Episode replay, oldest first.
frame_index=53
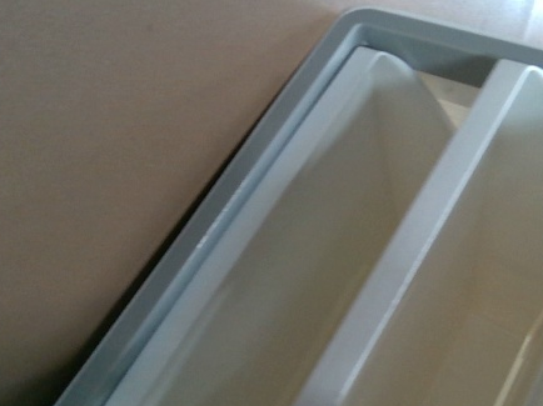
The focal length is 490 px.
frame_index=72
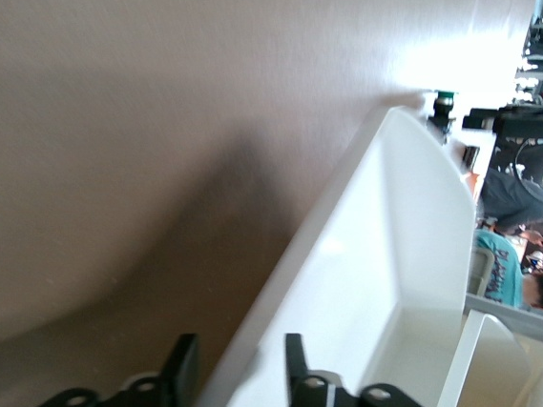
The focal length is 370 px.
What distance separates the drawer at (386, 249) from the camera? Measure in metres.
Roughly 0.325 metres.
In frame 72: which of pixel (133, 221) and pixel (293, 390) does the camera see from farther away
I'd go with pixel (133, 221).
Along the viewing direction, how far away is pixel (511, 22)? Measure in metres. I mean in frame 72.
About 0.959 metres.
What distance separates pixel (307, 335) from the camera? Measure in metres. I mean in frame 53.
Somewhere near 0.234 metres.
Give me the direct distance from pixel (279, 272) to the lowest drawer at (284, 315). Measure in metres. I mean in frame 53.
I'd say 0.024 metres.
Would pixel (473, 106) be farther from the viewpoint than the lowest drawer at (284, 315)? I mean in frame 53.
no
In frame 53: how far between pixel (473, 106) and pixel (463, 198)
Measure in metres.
0.038 metres or so.
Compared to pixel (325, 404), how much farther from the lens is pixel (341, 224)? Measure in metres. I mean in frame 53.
Something like 0.097 metres.
